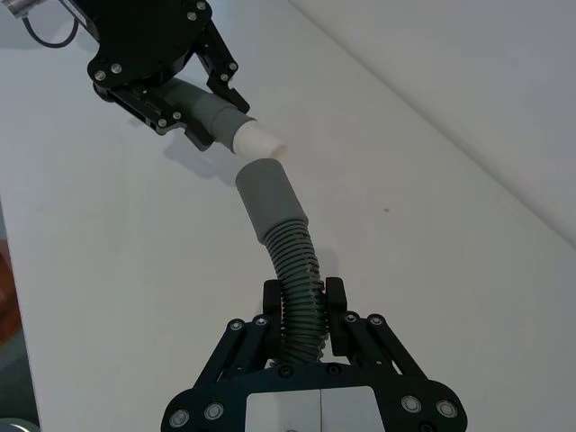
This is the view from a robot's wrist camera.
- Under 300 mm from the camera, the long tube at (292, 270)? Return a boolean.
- true
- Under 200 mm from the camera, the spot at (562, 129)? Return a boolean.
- false
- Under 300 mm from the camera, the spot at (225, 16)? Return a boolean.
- false
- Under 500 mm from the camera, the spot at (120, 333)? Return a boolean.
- true
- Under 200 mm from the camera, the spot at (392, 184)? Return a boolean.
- false
